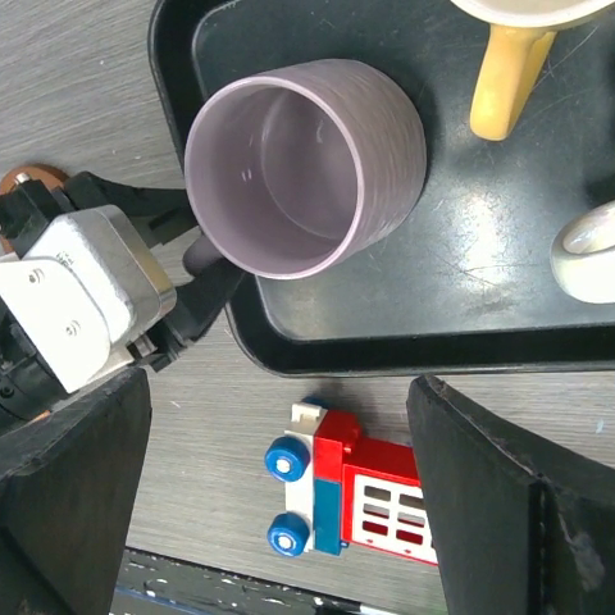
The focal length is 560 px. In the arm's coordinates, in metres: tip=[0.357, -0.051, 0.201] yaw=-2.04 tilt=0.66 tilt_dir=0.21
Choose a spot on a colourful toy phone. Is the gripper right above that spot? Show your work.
Colourful toy phone: pixel (355, 500)
Going straight down, the gripper lands at: (432, 235)
Error right in the picture ≈ -0.025 m
Error up in the picture ≈ -0.166 m
Picture right, in the arm's axes = (cos(yaw), sin(yaw)) = (cos(-2.04), sin(-2.04)) = (-0.452, -0.892)
Picture up, in the arm's axes = (-sin(yaw), cos(yaw)) = (0.892, -0.452)
Move = error right × picture right + error up × picture up = -0.025 × (-0.452, -0.892) + (-0.166) × (0.892, -0.452) = (-0.137, 0.097) m
New position = tip + move = (0.357, -0.051) + (-0.137, 0.097) = (0.220, 0.046) m
Length of the move = √((-0.137)² + 0.097²) = 0.168 m
Lined up (within 0.02 m)? 0.168 ≥ 0.02, so no
